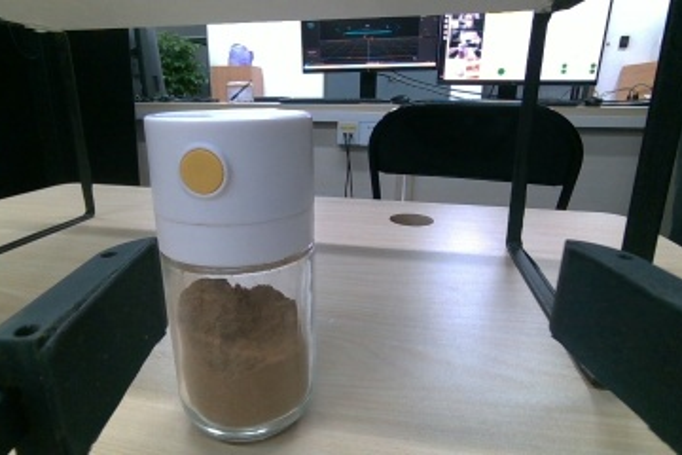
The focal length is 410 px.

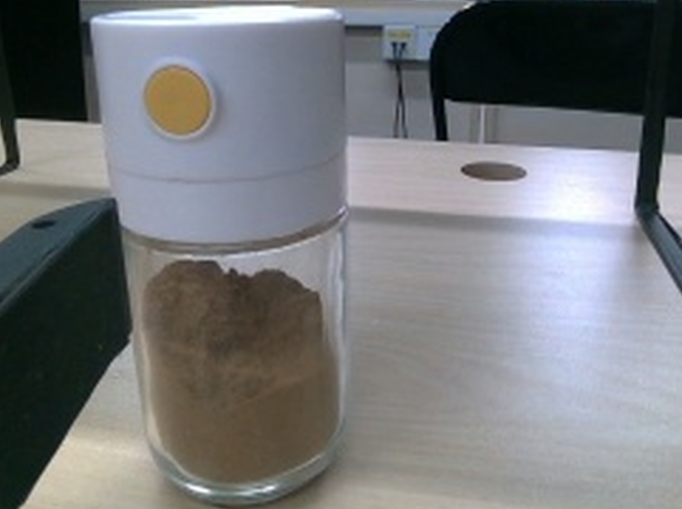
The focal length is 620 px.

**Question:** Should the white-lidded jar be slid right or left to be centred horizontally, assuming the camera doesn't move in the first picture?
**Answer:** right

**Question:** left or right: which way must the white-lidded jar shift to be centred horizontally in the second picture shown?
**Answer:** right

